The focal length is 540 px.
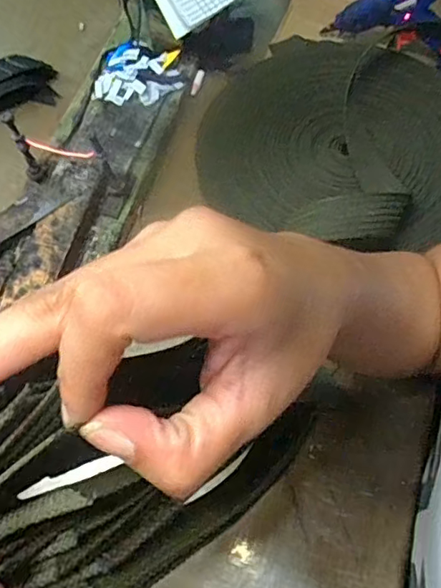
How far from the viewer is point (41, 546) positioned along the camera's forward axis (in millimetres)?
140

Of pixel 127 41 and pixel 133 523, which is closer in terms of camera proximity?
pixel 133 523

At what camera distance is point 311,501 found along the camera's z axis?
1.290 ft

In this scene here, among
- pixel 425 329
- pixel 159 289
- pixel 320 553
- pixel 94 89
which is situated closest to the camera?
pixel 159 289

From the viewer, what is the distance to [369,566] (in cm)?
37.5

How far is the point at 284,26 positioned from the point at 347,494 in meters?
0.478

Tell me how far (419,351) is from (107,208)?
289mm

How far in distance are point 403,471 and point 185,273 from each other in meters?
0.320

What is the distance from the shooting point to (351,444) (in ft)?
1.310

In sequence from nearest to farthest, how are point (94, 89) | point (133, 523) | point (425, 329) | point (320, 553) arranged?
point (133, 523) → point (425, 329) → point (320, 553) → point (94, 89)

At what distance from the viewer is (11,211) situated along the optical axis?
452 millimetres

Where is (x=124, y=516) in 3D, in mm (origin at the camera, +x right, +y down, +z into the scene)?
(-27, 61, 152)

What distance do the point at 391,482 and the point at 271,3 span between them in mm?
526

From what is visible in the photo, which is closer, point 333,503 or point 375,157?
point 333,503

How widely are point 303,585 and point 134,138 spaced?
400 mm

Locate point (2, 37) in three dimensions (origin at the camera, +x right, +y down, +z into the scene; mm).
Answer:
(-261, -307, 624)

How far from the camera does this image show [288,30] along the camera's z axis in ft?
1.884

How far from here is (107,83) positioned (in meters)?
0.541

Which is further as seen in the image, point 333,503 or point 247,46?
point 247,46

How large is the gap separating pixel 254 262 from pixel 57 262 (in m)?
0.327

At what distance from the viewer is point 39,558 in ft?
0.454

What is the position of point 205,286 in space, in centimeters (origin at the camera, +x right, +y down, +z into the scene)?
(-0.4, -0.2, 13.3)

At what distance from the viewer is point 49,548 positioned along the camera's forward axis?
0.140 m
